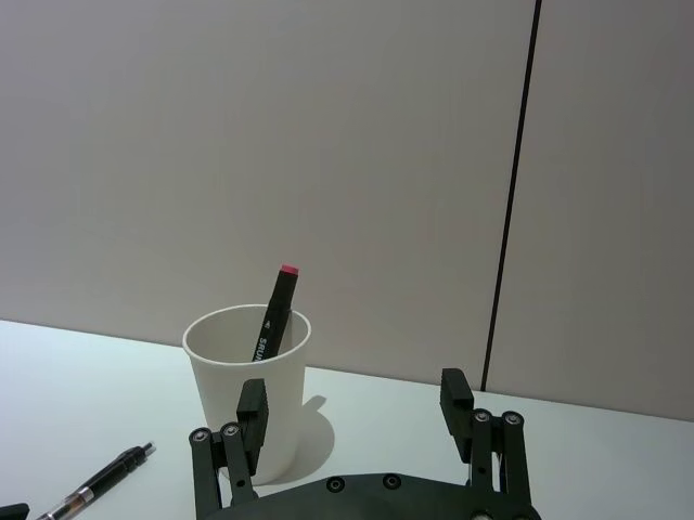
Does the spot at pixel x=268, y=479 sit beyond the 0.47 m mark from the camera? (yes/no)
no

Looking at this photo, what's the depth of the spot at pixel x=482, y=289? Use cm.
39.3 cm

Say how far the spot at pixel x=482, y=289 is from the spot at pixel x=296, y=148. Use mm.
213 mm

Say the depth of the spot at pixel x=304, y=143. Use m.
0.382 m

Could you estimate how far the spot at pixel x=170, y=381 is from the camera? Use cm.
44.2 cm

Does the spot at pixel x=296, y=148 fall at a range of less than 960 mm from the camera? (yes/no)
yes

